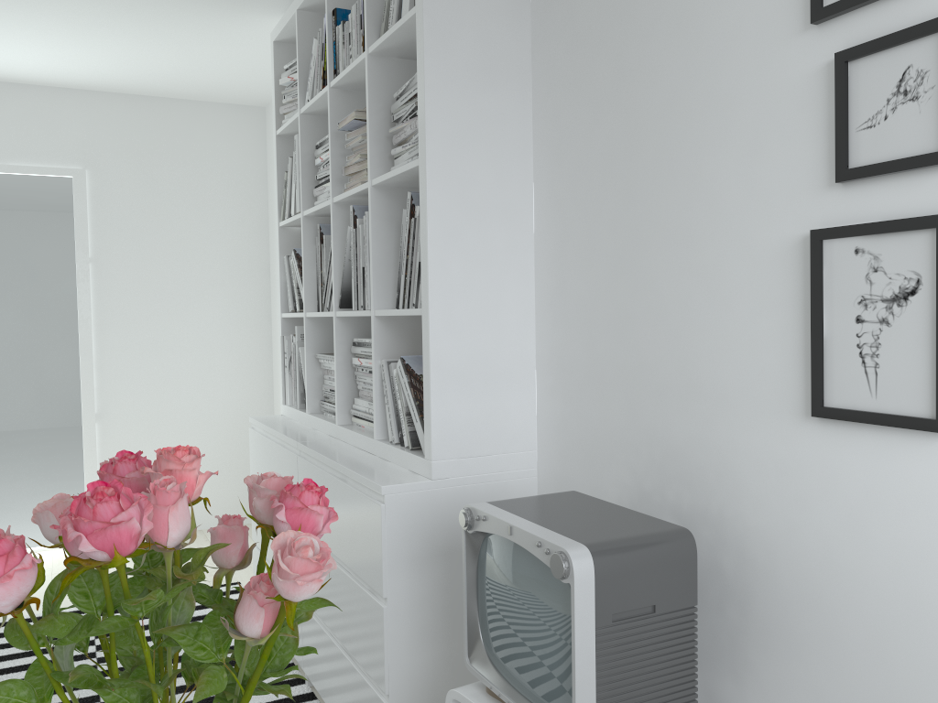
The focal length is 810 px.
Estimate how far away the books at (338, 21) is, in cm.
269.0
